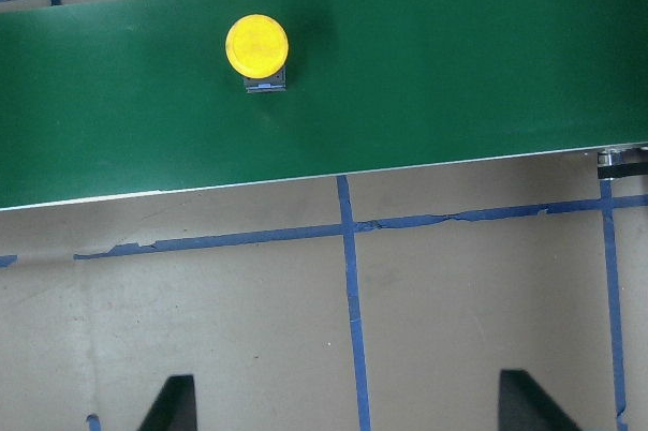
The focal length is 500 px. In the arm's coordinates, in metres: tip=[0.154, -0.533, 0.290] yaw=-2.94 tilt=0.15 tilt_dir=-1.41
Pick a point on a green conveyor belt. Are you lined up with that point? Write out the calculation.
Green conveyor belt: pixel (505, 58)
Spot straight below the gripper: (320, 281)
Error right in the picture ≈ 0.144 m
Error up in the picture ≈ 0.174 m
Picture right, in the arm's axes = (cos(yaw), sin(yaw)) = (cos(-2.94), sin(-2.94)) = (-0.980, -0.200)
Picture up, in the arm's axes = (-sin(yaw), cos(yaw)) = (0.200, -0.980)
Move = error right * picture right + error up * picture up = 0.144 * (-0.980, -0.200) + 0.174 * (0.200, -0.980) = (-0.106, -0.199) m
Target = tip + move = (0.154, -0.533) + (-0.106, -0.199) = (0.048, -0.732) m
Length of the move = sqrt((-0.106)^2 + (-0.199)^2) = 0.225 m
Lined up (within 0.02 m)? 0.225 >= 0.02, so no
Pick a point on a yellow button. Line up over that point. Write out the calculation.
Yellow button: pixel (255, 40)
Spot straight below the gripper: (320, 281)
Error right in the picture ≈ -0.041 m
Error up in the picture ≈ 0.175 m
Picture right, in the arm's axes = (cos(yaw), sin(yaw)) = (cos(-2.94), sin(-2.94)) = (-0.980, -0.200)
Picture up, in the arm's axes = (-sin(yaw), cos(yaw)) = (0.200, -0.980)
Move = error right * picture right + error up * picture up = -0.041 * (-0.980, -0.200) + 0.175 * (0.200, -0.980) = (0.075, -0.163) m
Target = tip + move = (0.154, -0.533) + (0.075, -0.163) = (0.229, -0.696) m
Length of the move = sqrt(0.075^2 + (-0.163)^2) = 0.179 m
Lined up already (within 0.02 m)? 0.179 >= 0.02, so no
